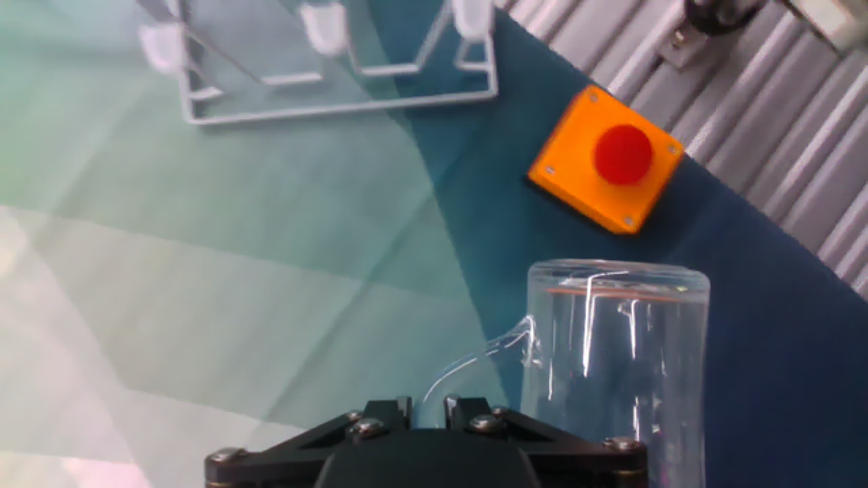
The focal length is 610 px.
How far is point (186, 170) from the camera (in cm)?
49.1
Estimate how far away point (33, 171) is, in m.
0.487
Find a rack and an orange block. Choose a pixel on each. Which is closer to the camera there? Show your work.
Rack: pixel (326, 61), depth ~ 49.5 cm
Orange block: pixel (605, 159), depth ~ 44.1 cm
Compare the depths: 44.1 < 49.5
Closer to the camera: orange block
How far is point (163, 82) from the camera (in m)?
0.492
